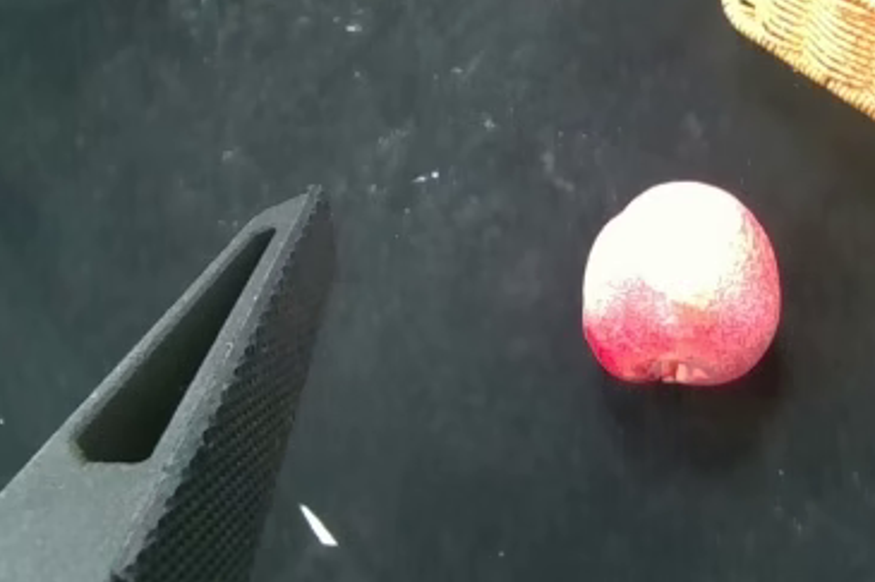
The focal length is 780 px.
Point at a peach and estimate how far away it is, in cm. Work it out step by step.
Position in the image: (684, 286)
Edge pixels: (683, 180), (683, 384)
Size in the image = 384 - 180 = 204 px
Actual size ≈ 6.9 cm
Distance from the camera = focal length · actual size / size in the image = 780 · 6.9 / 204 = 26.4 cm
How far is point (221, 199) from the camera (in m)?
0.36
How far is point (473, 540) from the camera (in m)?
0.29
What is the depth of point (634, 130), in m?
0.34
